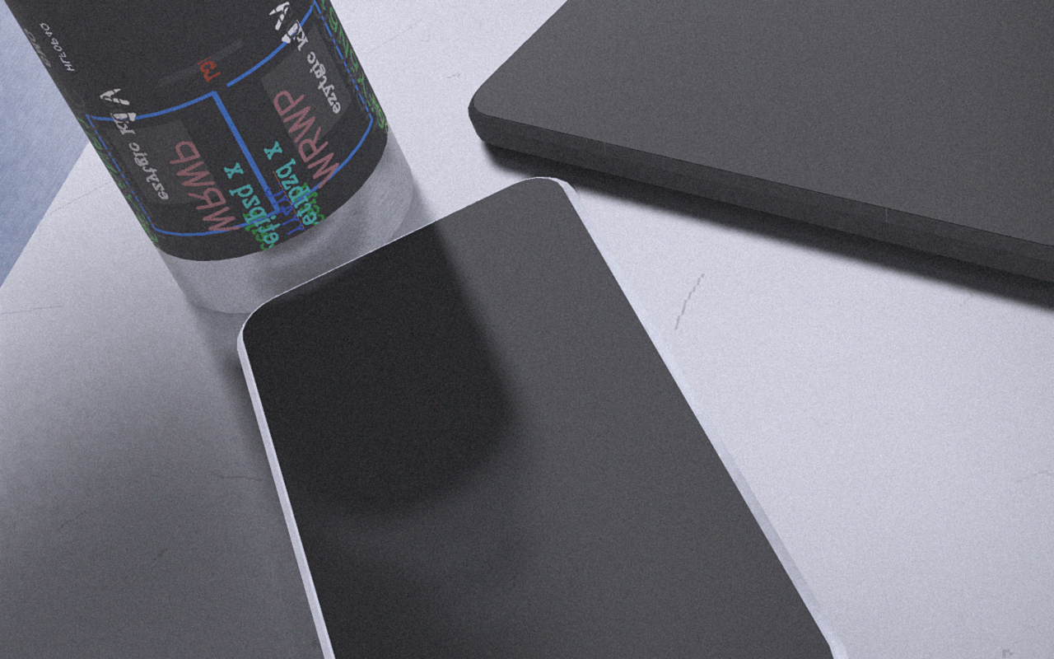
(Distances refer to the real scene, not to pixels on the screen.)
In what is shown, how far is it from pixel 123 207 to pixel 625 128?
13.0 centimetres

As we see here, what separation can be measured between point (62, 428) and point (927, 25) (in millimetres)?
193

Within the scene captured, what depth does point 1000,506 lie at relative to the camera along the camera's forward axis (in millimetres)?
301

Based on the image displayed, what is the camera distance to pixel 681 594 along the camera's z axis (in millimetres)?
299

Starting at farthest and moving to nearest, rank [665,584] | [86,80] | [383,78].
[383,78] > [86,80] > [665,584]

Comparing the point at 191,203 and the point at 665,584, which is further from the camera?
the point at 191,203

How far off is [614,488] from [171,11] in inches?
4.84

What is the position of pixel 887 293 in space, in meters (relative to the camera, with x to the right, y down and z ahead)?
(0.064, -0.006, 0.345)

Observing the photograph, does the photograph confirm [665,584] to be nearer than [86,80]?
Yes

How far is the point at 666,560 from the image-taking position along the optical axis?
1.000 feet

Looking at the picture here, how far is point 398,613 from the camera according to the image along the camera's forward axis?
31.6cm

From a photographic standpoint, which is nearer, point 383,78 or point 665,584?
point 665,584

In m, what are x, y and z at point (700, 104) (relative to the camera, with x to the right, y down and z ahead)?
(0.035, -0.046, 0.391)

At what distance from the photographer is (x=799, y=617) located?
0.944 feet

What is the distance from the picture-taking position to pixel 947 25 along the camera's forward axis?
1.255 feet

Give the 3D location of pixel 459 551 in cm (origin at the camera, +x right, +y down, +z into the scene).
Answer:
(-1.1, 3.7, 32.2)

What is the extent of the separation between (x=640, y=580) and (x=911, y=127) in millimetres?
112

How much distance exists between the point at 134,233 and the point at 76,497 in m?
0.08

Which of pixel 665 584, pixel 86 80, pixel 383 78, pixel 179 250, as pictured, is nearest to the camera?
pixel 665 584

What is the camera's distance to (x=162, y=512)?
1.208 ft

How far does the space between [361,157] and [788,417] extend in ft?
0.38

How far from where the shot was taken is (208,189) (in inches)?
15.09

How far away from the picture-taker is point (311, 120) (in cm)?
38.4
